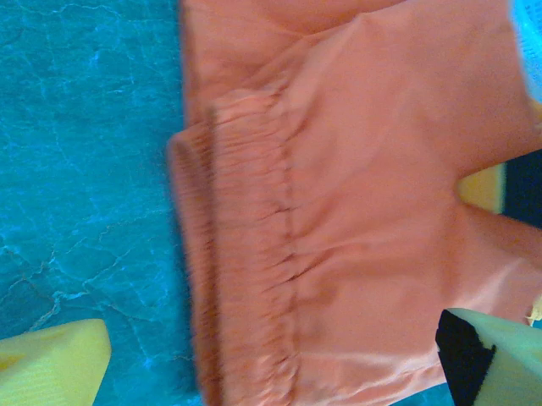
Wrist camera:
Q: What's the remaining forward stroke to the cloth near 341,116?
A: Roughly 155 mm.
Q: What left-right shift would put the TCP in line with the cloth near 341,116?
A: I'd say 46 mm to the right.
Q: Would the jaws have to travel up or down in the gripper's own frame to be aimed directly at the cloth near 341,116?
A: Move the gripper up.
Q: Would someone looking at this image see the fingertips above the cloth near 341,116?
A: No.
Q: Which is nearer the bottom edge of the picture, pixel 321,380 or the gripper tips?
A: Pixel 321,380 is nearer the bottom of the picture than the gripper tips.
